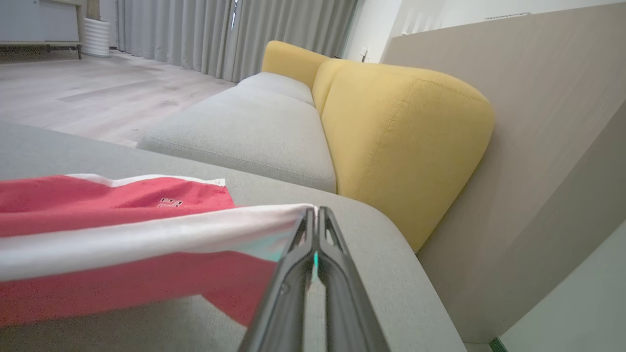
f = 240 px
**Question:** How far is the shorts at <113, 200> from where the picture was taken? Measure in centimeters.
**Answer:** About 27.4 centimeters

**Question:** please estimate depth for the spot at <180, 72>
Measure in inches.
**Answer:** About 120.3 inches

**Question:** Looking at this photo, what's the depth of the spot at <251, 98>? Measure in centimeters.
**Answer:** About 112.3 centimeters

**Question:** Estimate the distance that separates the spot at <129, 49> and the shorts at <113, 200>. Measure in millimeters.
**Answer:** About 4198 millimeters

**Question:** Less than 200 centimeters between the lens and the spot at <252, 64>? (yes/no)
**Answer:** No

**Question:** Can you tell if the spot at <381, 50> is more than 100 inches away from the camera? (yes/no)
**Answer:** No

